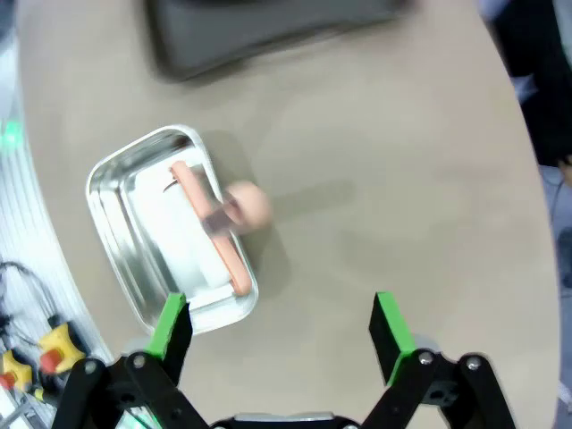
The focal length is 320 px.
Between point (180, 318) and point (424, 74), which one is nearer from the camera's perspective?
point (180, 318)

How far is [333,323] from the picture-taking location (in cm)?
34.2

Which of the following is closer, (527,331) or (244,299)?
(244,299)

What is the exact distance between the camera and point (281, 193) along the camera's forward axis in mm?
328

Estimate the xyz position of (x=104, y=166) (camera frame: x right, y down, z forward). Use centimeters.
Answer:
(-17.8, -5.1, 28.1)

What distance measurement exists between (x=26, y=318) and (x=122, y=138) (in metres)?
0.54

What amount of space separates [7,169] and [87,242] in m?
0.38

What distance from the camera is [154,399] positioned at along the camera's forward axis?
0.233ft

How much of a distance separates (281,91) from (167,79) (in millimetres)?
116

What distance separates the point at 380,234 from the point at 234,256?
0.497ft

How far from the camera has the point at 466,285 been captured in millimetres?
330

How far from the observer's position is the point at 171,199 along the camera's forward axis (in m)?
0.29

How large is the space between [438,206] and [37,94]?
0.52 m

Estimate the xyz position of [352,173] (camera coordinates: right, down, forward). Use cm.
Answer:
(6.7, -4.5, 32.2)

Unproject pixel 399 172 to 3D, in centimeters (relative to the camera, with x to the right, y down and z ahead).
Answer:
(11.7, -4.8, 32.0)

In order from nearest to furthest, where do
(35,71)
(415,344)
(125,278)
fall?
(415,344) → (125,278) → (35,71)

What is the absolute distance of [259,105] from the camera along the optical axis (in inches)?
12.50

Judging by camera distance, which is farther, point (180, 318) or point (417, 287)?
point (417, 287)

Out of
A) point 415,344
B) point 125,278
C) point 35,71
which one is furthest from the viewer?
point 35,71

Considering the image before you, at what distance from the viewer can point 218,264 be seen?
29.1cm

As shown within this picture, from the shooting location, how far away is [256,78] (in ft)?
1.03

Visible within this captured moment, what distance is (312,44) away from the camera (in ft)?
1.01

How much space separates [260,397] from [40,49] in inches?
21.79
